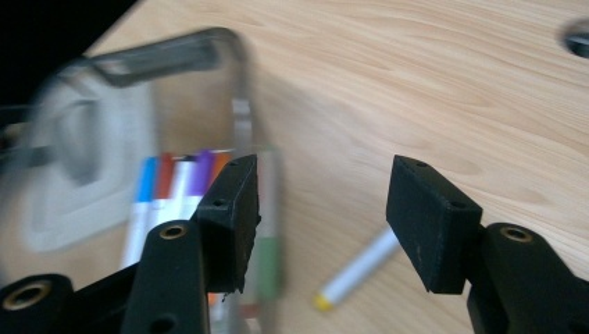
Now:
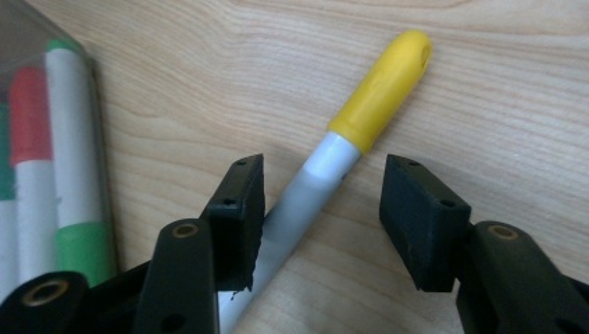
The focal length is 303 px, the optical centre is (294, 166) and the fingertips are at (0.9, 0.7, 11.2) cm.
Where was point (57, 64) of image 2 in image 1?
[267, 160]
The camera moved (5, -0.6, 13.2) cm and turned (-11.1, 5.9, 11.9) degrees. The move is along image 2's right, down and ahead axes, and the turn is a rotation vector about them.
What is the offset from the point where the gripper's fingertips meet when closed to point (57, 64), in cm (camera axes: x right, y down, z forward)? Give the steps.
Match in image 1: (267, 160)
Lens distortion: small
Without the rotation = (267, 160) rotated by (11.1, -5.9, -11.9) degrees = (227, 109)
Shift in x = 227 - 57 = 170 px
Pixels from centre = 227 - 294 = -67 px
Depth = (focal length * move right - pixels from centre * move ahead) / shift = (303 * 5 - (-67) * 13.2) / 170 = (1515 - (-884.4)) / 170 = 2399.4 / 170 = 14.1 cm
Right of the camera = (x - centre x) * depth / focal length = (57 - 294) * 14.1 / 303 = -11.0 cm
Down from the camera = (y - centre y) * depth / focal length = (64 - 166) * 14.1 / 303 = -4.7 cm
From the fingertips = (right, down, depth) - fingertips = (-11.0, -4.7, 14.1) - (0.9, 0.7, 11.2) = (-11.9, -5.4, 2.9) cm
Between the fingers? no
